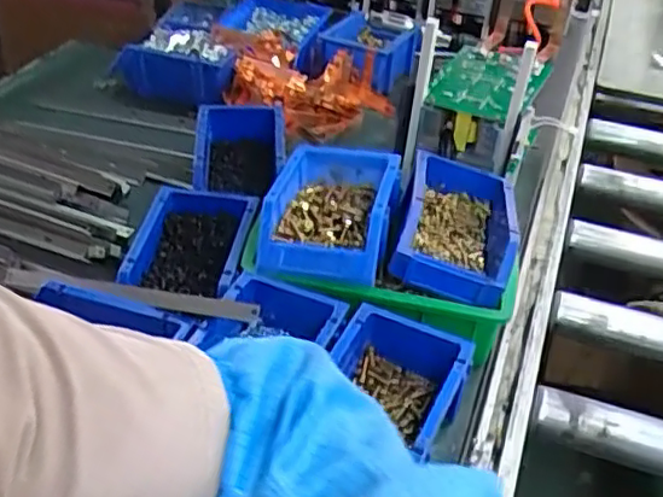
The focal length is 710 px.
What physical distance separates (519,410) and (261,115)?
458mm

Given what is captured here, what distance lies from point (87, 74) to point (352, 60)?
0.393 meters

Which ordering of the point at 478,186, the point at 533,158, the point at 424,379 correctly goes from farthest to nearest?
the point at 533,158 > the point at 478,186 > the point at 424,379

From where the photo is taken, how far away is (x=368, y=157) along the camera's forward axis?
704 millimetres

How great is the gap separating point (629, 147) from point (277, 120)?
59.2 cm

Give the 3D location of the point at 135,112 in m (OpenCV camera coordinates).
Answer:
(-0.270, -0.188, 0.982)

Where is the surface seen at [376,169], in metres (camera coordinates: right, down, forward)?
(0.044, -0.078, 0.704)

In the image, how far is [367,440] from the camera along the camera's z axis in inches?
12.14

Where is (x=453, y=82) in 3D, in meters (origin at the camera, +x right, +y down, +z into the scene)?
(0.139, -0.189, 0.809)

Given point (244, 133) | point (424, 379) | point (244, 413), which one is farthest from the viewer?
point (244, 133)

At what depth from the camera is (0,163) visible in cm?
80.6

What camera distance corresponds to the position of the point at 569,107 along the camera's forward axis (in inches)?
46.19

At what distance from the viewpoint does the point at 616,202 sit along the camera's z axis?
102.5cm

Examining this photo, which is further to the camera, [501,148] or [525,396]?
[501,148]

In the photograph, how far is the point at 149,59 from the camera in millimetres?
982

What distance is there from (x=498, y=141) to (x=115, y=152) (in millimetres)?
471

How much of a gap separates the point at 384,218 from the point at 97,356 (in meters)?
0.388

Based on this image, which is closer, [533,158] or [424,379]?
[424,379]

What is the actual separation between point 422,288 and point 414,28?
72.8cm

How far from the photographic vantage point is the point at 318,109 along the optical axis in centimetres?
97.6

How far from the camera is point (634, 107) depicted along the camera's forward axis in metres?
1.256

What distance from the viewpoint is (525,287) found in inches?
30.21

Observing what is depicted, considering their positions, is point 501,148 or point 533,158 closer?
point 501,148
